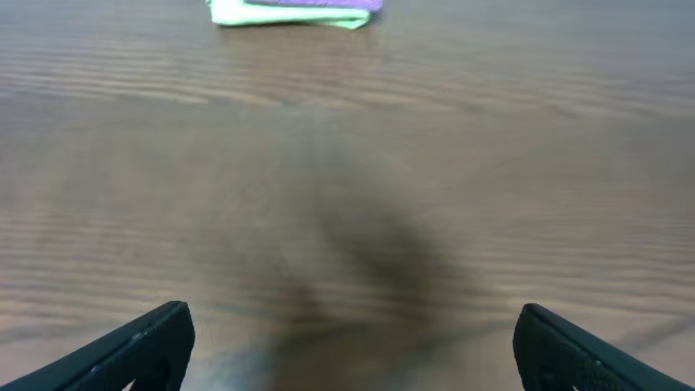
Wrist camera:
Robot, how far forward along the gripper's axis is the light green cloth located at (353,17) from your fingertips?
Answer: 325 millimeters
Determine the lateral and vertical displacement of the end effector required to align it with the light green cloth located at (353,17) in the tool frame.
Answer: right 3 millimeters / up 78 millimeters
